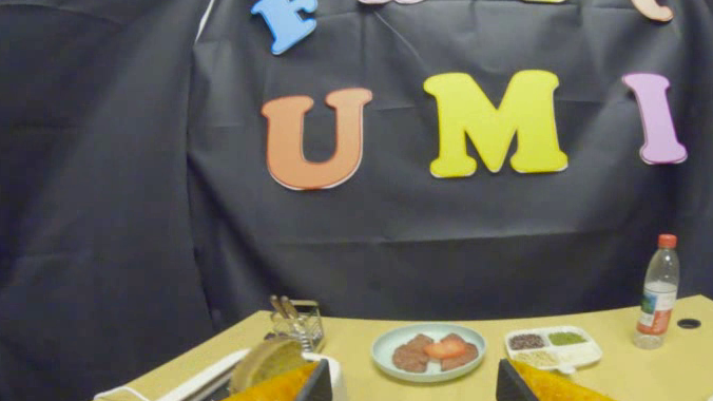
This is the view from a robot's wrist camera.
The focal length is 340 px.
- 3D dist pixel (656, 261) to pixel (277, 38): 117 cm
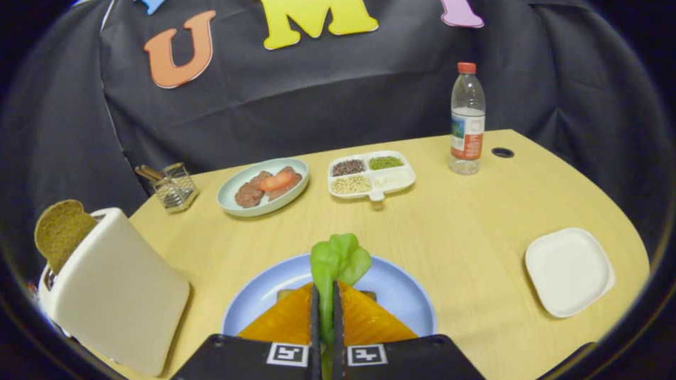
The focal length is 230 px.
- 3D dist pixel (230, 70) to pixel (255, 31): 17 cm
